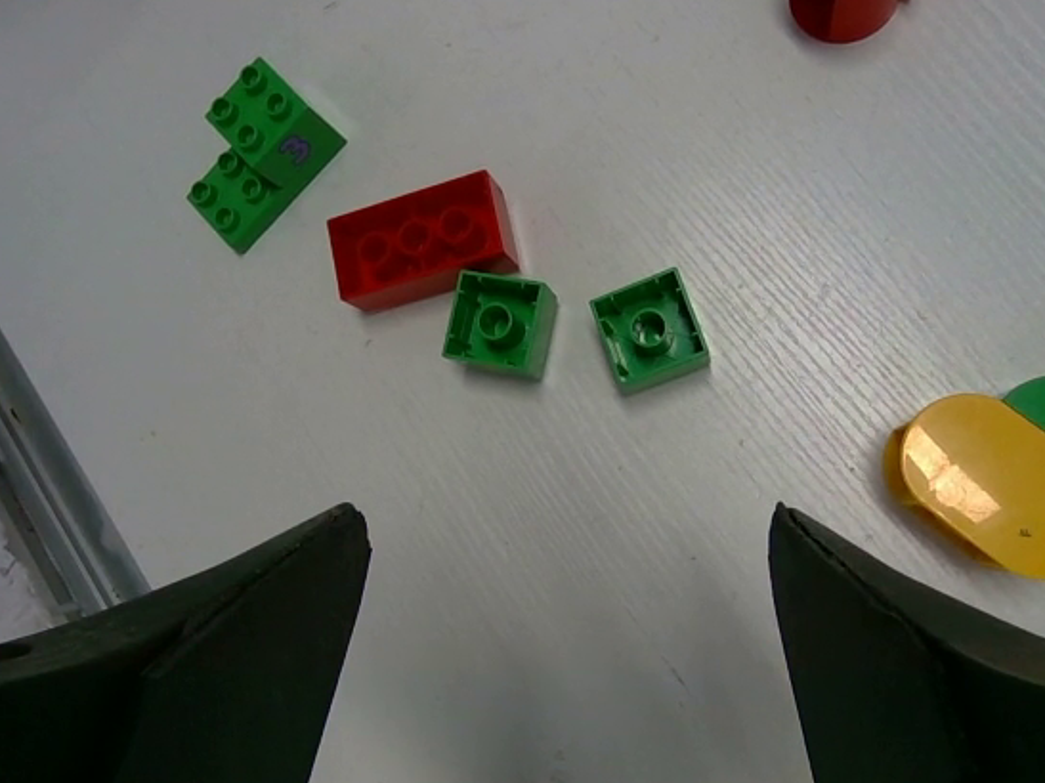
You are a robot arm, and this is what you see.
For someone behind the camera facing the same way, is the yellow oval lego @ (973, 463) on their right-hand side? Yes.
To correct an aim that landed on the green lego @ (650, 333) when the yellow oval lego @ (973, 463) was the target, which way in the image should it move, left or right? Right.
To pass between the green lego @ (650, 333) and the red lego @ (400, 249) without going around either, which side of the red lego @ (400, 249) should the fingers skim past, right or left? Right.
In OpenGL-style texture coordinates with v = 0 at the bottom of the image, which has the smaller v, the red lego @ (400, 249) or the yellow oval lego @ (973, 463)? The yellow oval lego.
